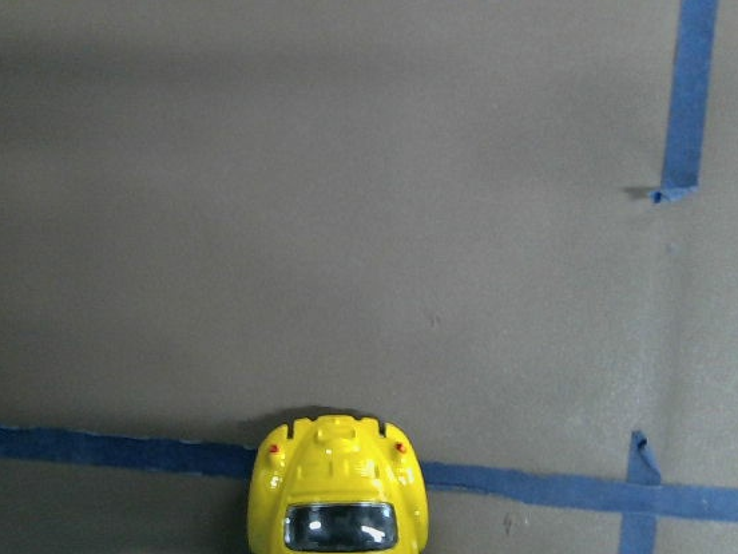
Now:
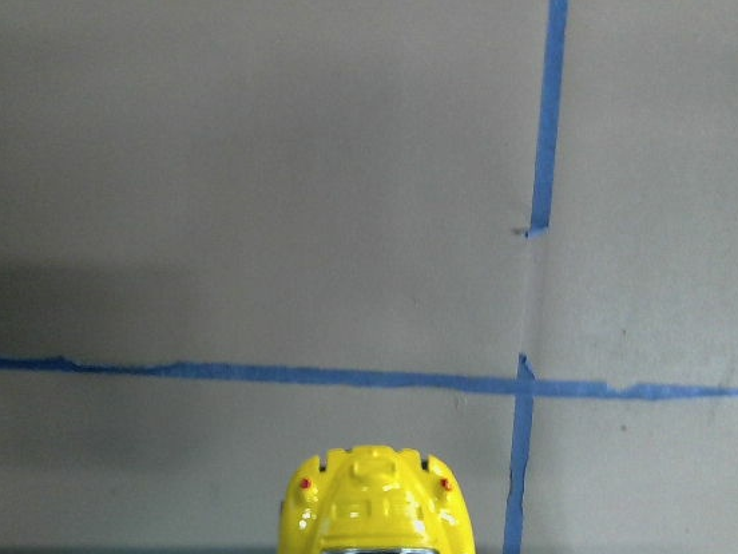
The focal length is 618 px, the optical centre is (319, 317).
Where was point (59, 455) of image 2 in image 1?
out of view
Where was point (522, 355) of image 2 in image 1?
[637, 434]
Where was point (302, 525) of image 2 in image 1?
moved
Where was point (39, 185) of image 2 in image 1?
out of view
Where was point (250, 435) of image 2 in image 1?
out of view
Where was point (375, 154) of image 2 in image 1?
[362, 32]
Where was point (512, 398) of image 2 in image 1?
[616, 518]
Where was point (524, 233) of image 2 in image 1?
[651, 195]
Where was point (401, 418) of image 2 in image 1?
hidden
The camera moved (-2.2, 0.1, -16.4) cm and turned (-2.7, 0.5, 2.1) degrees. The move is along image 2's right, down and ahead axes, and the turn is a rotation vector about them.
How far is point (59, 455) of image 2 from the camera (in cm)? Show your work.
In image 1: out of view, so can't triangulate
Estimated depth ≈ 34.4 cm
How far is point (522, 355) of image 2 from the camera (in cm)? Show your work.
In image 1: (637, 434)
Lens distortion: small
Corrected for the turn = (637, 434) rotated by (2.7, -0.5, -2.1) degrees = (631, 392)
Shift in x = 631 - 522 = 109 px
Pixels from centre = 631 - 319 = 312 px
Depth = (focal length * move right - pixels from centre * move ahead) / shift = (618 * (-2.2) - 312 * (-16.4)) / 109 = (-1359.6 - (-5116.8)) / 109 = 3757.2 / 109 = 34.5 cm
